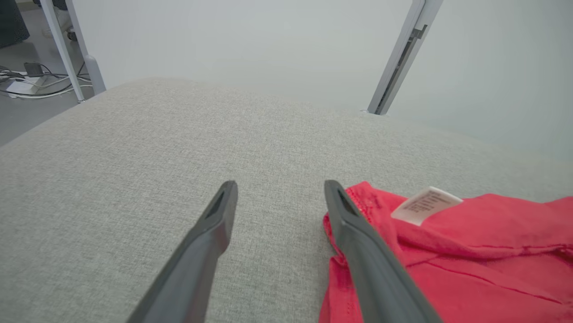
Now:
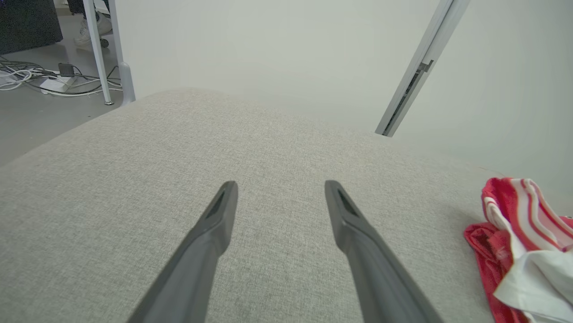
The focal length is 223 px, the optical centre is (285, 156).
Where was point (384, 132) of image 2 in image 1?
[377, 108]
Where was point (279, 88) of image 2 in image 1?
[260, 69]
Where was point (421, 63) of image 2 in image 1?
[414, 30]
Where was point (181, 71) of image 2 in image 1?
[152, 59]
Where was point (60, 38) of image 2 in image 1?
[26, 36]
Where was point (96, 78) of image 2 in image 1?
[67, 75]
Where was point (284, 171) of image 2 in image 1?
[256, 172]
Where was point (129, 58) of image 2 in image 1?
[94, 51]
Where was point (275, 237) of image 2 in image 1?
[240, 265]
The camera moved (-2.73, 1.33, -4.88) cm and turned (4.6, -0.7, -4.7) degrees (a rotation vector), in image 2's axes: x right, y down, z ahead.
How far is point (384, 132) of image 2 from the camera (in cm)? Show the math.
Match in image 1: (377, 108)
Lens distortion: small
Without the rotation = (377, 108) rotated by (-4.6, 0.7, 4.7) degrees = (382, 134)
Parallax in x = 382 − 384 = -2 px, too small to triangulate
Estimated depth ≈ 77.7 cm
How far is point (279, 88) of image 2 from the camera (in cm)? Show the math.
Match in image 1: (260, 69)
Lens distortion: small
Without the rotation = (260, 69) rotated by (-4.6, 0.7, 4.7) degrees = (270, 88)
Parallax in x = 270 − 279 = -9 px, too small to triangulate
Estimated depth ≈ 74.8 cm
